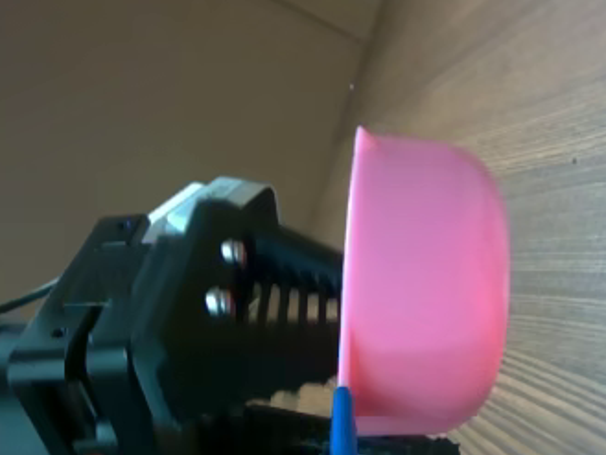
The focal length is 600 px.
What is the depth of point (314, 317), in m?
0.158
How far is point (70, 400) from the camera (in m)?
0.126
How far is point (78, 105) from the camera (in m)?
0.789
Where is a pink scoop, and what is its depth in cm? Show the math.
Position in the image: (426, 255)
Opposite edges: (417, 433), (434, 142)
Size in the image = sqrt((434 - 417)^2 + (433 - 142)^2) = 291 px
True size: about 5.9 cm
Distance from the camera = focal length * true size / size in the image = 600 * 5.9 / 291 = 12.2 cm
